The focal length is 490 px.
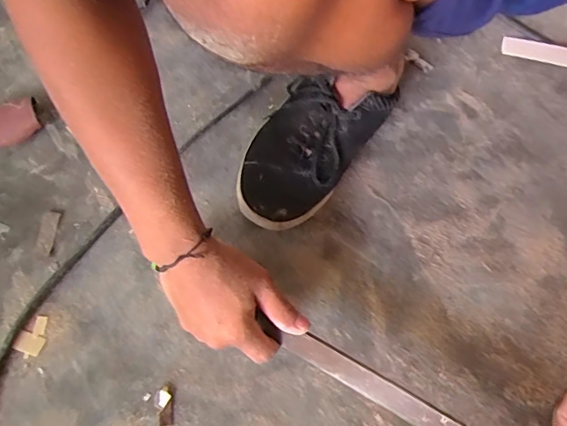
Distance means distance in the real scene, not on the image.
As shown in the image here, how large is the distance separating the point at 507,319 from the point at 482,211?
4.71 inches

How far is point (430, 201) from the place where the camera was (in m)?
0.548

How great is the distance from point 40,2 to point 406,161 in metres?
0.403

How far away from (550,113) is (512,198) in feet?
0.492

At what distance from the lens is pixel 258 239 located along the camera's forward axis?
51.2cm

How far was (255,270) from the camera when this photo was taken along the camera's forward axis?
41.8 centimetres

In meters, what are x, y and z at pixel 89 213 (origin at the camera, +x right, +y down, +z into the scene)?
(-0.211, 0.000, 0.530)

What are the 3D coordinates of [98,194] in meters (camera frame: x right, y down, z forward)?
(-0.204, -0.020, 0.541)

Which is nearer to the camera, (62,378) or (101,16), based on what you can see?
(101,16)

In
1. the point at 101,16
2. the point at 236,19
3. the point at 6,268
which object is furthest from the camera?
the point at 6,268

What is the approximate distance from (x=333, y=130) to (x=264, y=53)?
0.288 meters

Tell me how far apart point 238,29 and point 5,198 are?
42.4 cm

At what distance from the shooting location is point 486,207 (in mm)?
547

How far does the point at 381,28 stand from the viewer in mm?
253

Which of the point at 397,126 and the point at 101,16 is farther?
the point at 397,126

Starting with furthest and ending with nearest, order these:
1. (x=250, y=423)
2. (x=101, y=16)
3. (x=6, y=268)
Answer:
1. (x=6, y=268)
2. (x=250, y=423)
3. (x=101, y=16)

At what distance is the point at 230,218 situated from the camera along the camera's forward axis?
20.55 inches

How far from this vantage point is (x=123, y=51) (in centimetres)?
34.0

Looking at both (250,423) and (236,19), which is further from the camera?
(250,423)

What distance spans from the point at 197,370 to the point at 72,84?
10.80 inches

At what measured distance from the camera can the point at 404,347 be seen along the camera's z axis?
1.554 feet

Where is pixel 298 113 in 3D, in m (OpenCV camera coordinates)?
(0.016, -0.106, 0.527)

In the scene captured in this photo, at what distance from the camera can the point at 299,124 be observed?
528mm
